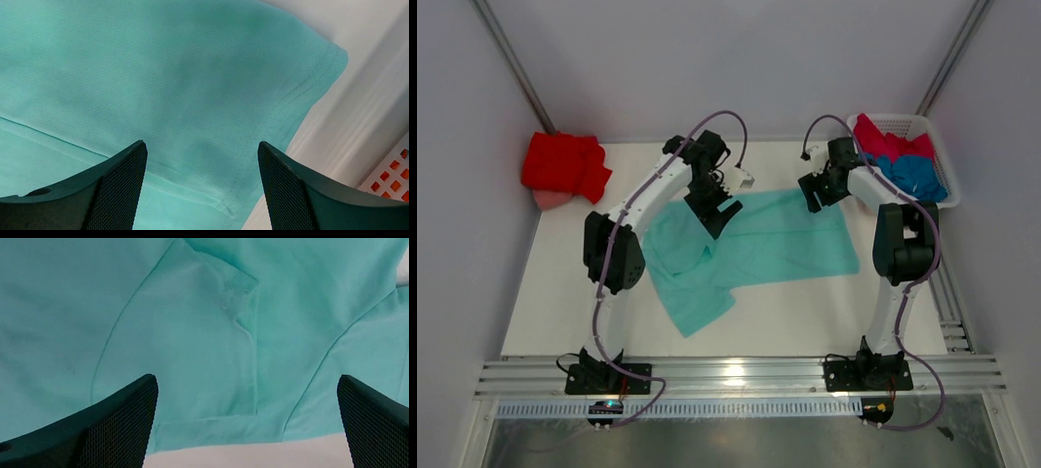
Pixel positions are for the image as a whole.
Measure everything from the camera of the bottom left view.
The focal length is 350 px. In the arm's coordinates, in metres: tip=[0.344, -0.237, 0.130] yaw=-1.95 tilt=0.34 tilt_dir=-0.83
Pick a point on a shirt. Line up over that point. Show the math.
Shirt: at (236, 257)
Going straight down, the gripper lands at: (222, 276)
Offset right in the picture ≈ 0.010 m
Offset up in the picture ≈ 0.014 m
Picture right, in the arm's axes = (cos(yaw), sin(yaw)) = (cos(-1.95), sin(-1.95)) = (-0.370, -0.929)
Picture up, in the arm's axes = (-sin(yaw), cos(yaw)) = (0.929, -0.370)
Move = offset right × picture right + offset up × picture up = 0.010 × (-0.370, -0.929) + 0.014 × (0.929, -0.370) = (0.009, -0.014) m
Target = tip + move = (0.344, -0.237) + (0.009, -0.014) = (0.353, -0.251) m
Length of the move = √(0.009² + (-0.014)²) = 0.017 m
Lined up to begin with (within 0.02 m)? 0.017 < 0.02, so yes
